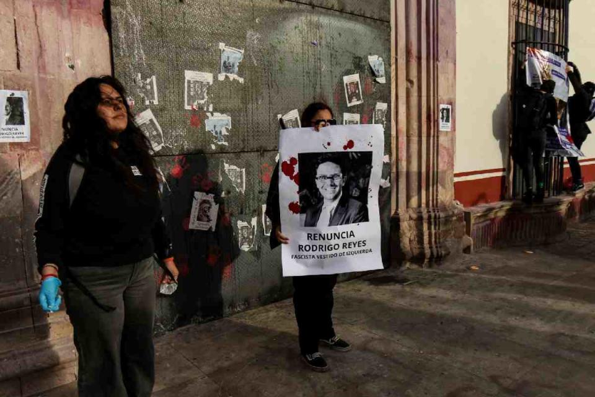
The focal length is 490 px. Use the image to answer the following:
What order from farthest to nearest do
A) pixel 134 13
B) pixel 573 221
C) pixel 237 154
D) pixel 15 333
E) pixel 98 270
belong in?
pixel 573 221 > pixel 237 154 > pixel 134 13 > pixel 15 333 > pixel 98 270

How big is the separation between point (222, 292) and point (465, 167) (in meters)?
3.94

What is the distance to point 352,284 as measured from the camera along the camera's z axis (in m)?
5.04

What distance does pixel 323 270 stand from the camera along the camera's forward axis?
119 inches

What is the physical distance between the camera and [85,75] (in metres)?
3.16

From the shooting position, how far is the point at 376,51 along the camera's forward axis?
5129mm

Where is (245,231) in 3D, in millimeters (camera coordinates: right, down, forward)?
(-452, 281, 4199)

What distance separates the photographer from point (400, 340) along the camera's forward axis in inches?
141

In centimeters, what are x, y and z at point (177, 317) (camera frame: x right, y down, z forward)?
(-94, 93, 383)

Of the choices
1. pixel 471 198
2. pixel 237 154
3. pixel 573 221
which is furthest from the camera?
pixel 573 221

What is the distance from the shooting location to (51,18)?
2.97 metres

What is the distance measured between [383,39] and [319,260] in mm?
3108

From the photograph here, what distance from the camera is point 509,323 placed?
12.8 ft

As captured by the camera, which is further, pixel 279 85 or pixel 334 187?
pixel 279 85

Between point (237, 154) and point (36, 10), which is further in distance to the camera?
point (237, 154)

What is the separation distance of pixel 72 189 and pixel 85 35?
1.58m

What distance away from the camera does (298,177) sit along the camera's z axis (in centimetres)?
296

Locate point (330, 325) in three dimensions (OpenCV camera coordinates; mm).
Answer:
(234, 896, 3439)

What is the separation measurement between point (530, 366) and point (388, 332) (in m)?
1.01

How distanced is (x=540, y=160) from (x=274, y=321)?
15.8 feet

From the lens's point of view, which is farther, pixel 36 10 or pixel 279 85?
pixel 279 85

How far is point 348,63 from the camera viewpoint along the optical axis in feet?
15.9

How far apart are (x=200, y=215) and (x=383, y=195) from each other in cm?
231
